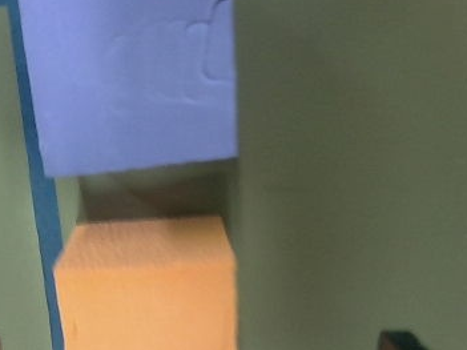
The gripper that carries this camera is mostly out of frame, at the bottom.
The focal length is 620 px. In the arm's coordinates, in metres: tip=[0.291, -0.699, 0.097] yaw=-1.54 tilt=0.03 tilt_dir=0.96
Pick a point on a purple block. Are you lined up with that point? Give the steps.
Purple block: pixel (128, 32)
Going straight down, the gripper lands at: (185, 291)
Gap right in the picture: about -0.017 m
Gap up in the picture: about 0.080 m
Picture right, in the arm's axes = (cos(yaw), sin(yaw)) = (cos(-1.54), sin(-1.54)) = (0.031, -1.000)
Picture up, in the arm's axes = (-sin(yaw), cos(yaw)) = (1.000, 0.031)
Move = gap right * picture right + gap up * picture up = -0.017 * (0.031, -1.000) + 0.080 * (1.000, 0.031) = (0.079, 0.019) m
Target = tip + move = (0.291, -0.699) + (0.079, 0.019) = (0.370, -0.680) m
Distance to move = sqrt(0.079^2 + 0.019^2) = 0.081 m
Lined up (within 0.02 m)? 0.081 >= 0.02, so no
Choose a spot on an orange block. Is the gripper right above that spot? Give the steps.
Orange block: pixel (147, 288)
Going straight down, the gripper lands at: (185, 291)
Gap right in the picture: about -0.013 m
Gap up in the picture: about 0.000 m
Picture right, in the arm's axes = (cos(yaw), sin(yaw)) = (cos(-1.54), sin(-1.54)) = (0.031, -1.000)
Picture up, in the arm's axes = (-sin(yaw), cos(yaw)) = (1.000, 0.031)
Move = gap right * picture right + gap up * picture up = -0.013 * (0.031, -1.000) + 0.000 * (1.000, 0.031) = (0.000, 0.013) m
Target = tip + move = (0.291, -0.699) + (0.000, 0.013) = (0.291, -0.686) m
Distance to move = sqrt(0.000^2 + 0.013^2) = 0.013 m
Lined up (within 0.02 m)? 0.013 < 0.02, so yes
